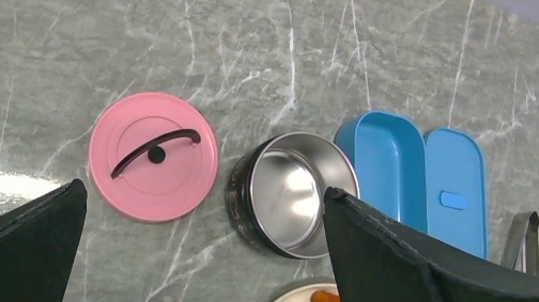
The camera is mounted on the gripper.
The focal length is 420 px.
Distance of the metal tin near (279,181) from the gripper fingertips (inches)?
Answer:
11.8
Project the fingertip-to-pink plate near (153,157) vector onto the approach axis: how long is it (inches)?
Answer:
6.1
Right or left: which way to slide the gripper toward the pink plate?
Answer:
left
